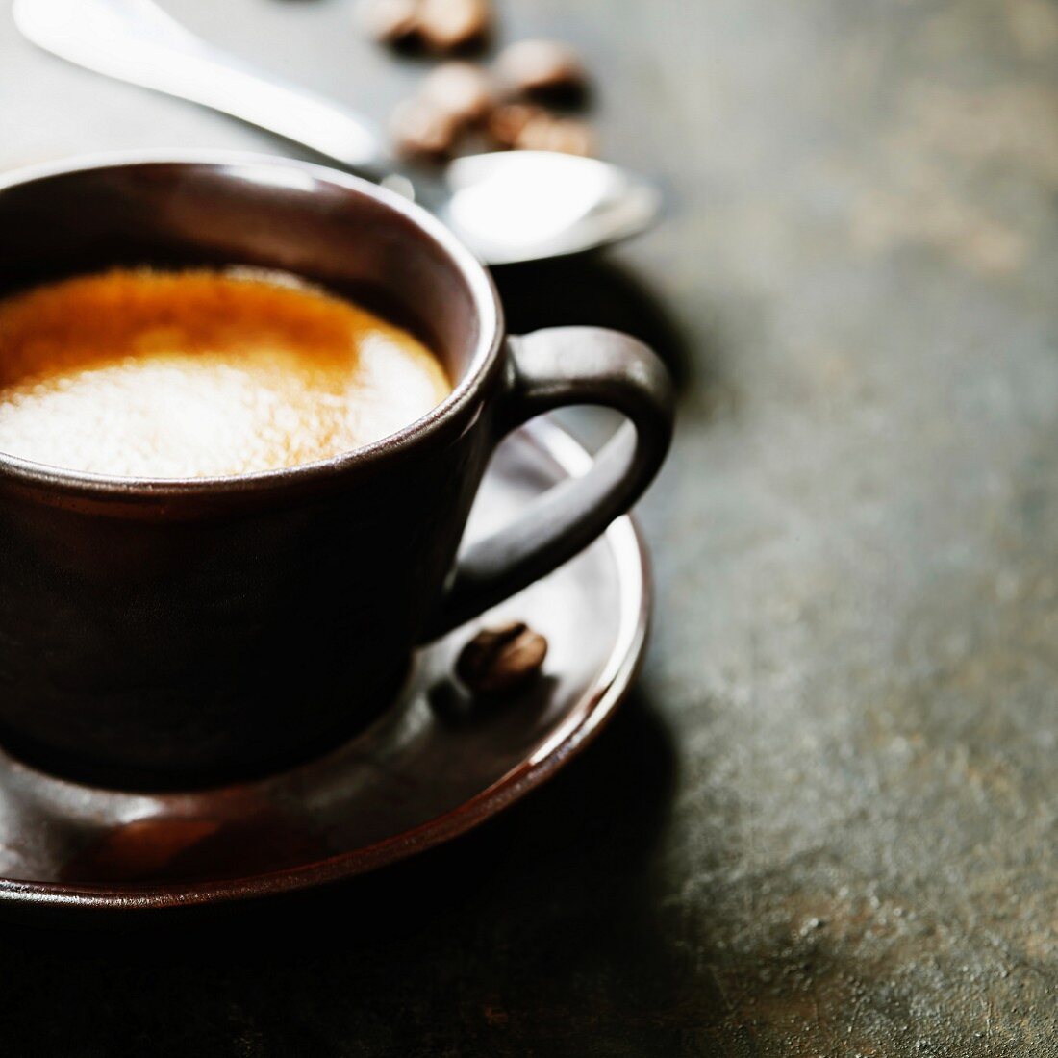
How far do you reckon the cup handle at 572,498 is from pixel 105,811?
5.9 cm
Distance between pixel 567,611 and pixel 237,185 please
6.0 cm
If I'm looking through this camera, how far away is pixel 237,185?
20.2 cm
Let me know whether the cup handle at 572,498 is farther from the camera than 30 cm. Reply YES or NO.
NO
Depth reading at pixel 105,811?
18.6 cm
